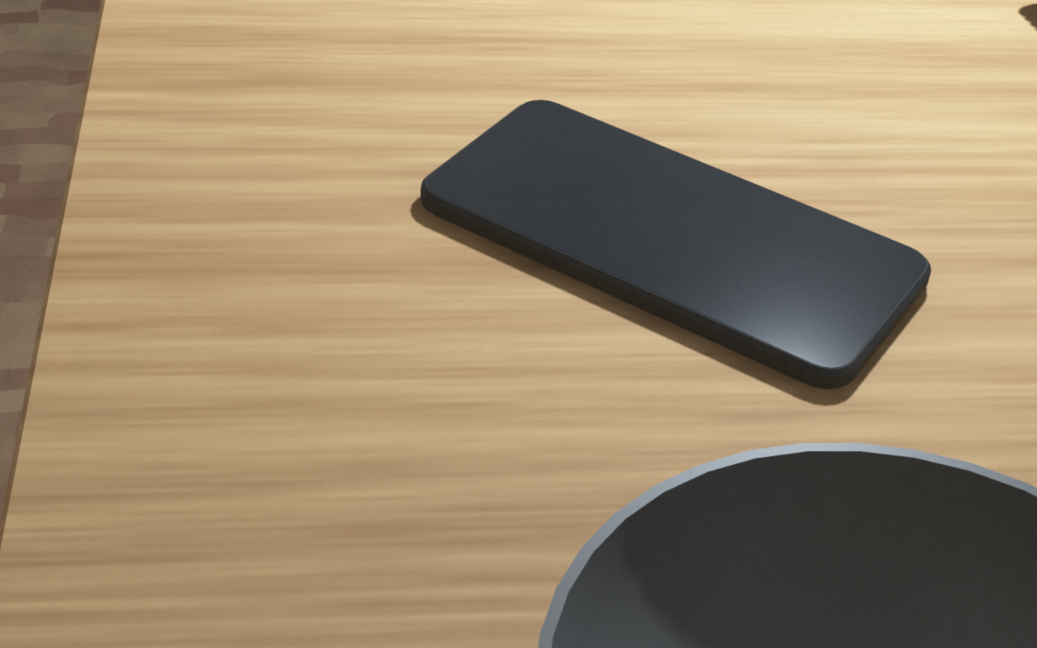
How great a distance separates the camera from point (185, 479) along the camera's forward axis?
454 millimetres

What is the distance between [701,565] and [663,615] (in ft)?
0.056

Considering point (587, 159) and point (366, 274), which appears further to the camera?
point (587, 159)

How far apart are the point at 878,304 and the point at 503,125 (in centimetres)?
14.9

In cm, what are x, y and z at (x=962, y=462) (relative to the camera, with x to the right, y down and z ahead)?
(11.2, 3.5, 41.8)

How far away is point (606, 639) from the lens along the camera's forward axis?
0.387m

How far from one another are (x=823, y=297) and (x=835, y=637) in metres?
0.137

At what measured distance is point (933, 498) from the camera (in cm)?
41.9

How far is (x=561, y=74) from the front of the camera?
630 mm

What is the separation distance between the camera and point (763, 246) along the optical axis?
0.539 metres

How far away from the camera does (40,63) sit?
5.817 ft

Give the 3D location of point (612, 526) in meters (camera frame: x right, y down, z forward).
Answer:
(0.022, 0.048, 0.393)

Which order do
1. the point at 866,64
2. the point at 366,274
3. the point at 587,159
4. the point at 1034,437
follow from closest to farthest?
the point at 1034,437, the point at 366,274, the point at 587,159, the point at 866,64

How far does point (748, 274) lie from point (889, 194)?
84 millimetres

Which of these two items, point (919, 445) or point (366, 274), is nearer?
point (919, 445)

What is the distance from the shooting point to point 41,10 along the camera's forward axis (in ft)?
6.093

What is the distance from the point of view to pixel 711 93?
626mm

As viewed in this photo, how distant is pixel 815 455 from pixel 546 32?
285mm

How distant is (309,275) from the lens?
52.6 centimetres

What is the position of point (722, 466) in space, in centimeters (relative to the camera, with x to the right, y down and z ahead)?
(5.1, 3.5, 41.1)

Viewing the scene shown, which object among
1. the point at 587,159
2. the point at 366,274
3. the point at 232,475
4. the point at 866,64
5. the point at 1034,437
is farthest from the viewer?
the point at 866,64

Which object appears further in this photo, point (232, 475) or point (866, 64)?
point (866, 64)

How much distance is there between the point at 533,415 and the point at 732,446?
5.8cm
